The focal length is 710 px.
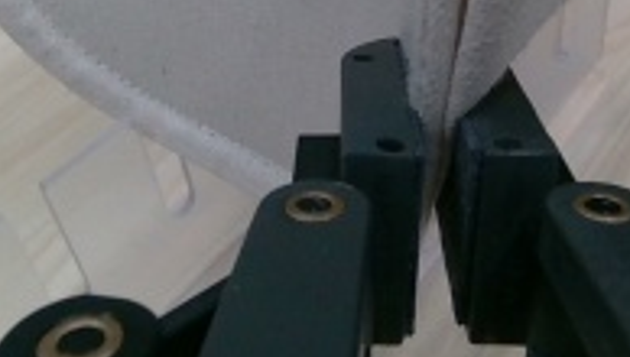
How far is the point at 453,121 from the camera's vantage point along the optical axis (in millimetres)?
94

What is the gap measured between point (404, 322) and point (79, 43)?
0.134 m

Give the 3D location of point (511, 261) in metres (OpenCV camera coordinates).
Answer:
(0.024, 0.010, 0.086)

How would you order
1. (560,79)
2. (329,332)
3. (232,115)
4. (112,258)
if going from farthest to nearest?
1. (560,79)
2. (112,258)
3. (232,115)
4. (329,332)

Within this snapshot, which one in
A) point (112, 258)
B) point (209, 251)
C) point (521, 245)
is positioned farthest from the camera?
point (209, 251)

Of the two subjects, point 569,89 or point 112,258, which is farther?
point 569,89

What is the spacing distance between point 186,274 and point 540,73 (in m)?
0.138

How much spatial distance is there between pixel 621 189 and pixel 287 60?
10.6 cm

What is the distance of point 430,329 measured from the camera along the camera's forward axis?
8.06 inches

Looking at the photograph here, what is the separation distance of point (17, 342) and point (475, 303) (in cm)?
5.2

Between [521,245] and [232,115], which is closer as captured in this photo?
[521,245]

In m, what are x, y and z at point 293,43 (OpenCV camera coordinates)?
(-0.005, -0.033, 0.169)

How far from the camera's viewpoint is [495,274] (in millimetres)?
86

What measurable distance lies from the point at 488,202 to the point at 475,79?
1.8cm

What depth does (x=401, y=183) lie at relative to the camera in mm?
83

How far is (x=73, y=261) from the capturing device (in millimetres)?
192

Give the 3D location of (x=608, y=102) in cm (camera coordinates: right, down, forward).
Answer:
(10.9, -2.8, 25.2)

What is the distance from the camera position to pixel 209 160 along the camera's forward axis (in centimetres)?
17.9

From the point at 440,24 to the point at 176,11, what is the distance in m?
0.109

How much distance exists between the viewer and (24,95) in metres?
0.310

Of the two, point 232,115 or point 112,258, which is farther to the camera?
point 112,258

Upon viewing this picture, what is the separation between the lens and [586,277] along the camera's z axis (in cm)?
6.5

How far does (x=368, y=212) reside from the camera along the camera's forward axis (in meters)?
0.074
